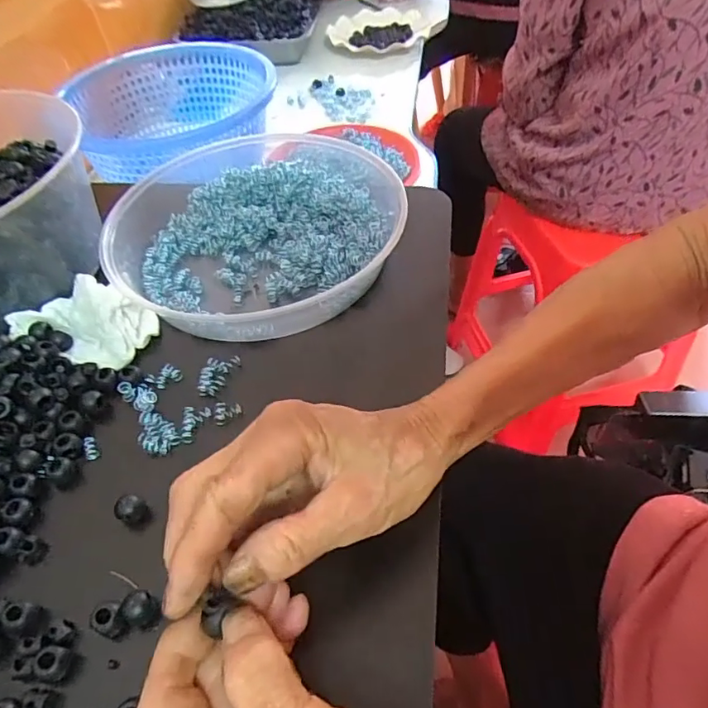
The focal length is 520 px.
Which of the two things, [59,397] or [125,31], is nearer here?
[59,397]

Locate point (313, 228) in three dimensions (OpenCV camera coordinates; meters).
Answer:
(-0.033, -0.103, 0.423)

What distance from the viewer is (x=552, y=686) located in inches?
17.42

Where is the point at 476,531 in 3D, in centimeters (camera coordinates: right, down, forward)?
(12.0, 17.3, 50.4)

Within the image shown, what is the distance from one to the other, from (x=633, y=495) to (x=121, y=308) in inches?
18.16

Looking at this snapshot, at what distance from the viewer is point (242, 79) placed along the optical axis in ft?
2.478

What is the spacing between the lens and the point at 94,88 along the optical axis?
0.713 m

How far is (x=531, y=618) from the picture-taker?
1.556ft

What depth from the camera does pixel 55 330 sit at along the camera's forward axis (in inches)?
14.27

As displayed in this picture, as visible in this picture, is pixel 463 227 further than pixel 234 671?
Yes

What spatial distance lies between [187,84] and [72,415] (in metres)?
0.643

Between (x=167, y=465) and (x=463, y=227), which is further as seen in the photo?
(x=463, y=227)

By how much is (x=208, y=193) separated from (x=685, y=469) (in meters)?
0.669

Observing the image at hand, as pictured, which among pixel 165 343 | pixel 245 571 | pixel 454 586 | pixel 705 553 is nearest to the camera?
pixel 245 571

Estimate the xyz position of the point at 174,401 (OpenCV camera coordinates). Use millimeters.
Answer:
(-118, 31, 338)

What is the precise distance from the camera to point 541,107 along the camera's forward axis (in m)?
0.777

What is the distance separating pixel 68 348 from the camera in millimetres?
366

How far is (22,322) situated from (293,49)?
0.758m

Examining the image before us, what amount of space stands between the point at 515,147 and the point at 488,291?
0.524 m

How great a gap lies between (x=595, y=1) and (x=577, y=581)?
2.073ft

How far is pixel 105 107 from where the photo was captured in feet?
2.408

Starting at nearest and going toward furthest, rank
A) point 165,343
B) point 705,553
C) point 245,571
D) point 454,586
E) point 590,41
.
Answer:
point 245,571 → point 705,553 → point 165,343 → point 454,586 → point 590,41

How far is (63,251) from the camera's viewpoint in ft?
1.262
